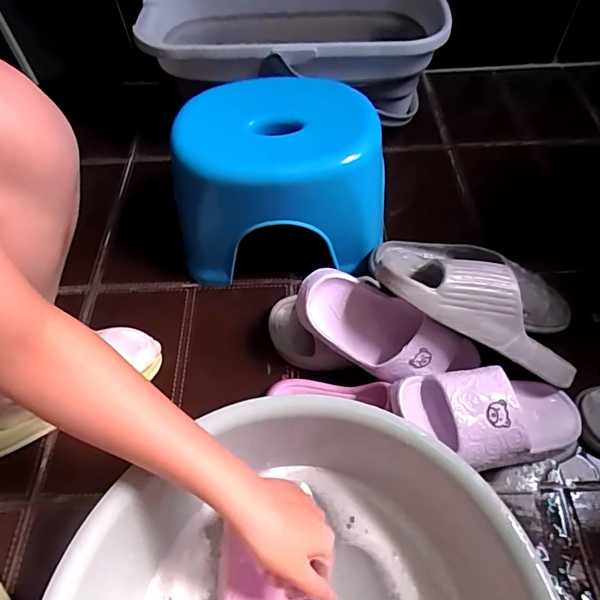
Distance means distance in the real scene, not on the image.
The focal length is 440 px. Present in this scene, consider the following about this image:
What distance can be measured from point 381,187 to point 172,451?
1.531ft

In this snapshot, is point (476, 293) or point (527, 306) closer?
point (476, 293)

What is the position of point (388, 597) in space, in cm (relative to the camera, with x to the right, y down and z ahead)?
(8.5, 28.9, 43.1)

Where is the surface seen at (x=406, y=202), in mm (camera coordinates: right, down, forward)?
(226, -208, 945)

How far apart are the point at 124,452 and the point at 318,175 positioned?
37.1 centimetres

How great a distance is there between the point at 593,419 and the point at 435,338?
0.222m

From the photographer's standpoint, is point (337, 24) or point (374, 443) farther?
point (337, 24)

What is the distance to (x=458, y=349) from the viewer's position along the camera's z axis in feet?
1.766

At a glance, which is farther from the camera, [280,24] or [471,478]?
[280,24]

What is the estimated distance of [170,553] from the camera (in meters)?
0.458

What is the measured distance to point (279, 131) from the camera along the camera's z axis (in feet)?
1.964

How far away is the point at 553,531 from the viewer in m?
0.481

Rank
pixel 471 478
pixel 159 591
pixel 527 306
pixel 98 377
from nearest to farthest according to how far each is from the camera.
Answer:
pixel 98 377, pixel 471 478, pixel 159 591, pixel 527 306

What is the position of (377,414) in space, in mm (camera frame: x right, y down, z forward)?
(71, 105, 411)

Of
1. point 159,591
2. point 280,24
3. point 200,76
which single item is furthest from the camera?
point 280,24

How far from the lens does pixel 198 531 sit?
46.7 cm

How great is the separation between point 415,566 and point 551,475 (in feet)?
0.647

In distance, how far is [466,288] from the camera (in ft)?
1.547

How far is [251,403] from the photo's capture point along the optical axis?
0.421 metres

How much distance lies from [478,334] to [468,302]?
0.037 meters

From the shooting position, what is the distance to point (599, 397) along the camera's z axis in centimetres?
54.8

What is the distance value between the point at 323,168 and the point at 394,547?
42.8 centimetres

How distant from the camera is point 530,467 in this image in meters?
0.516
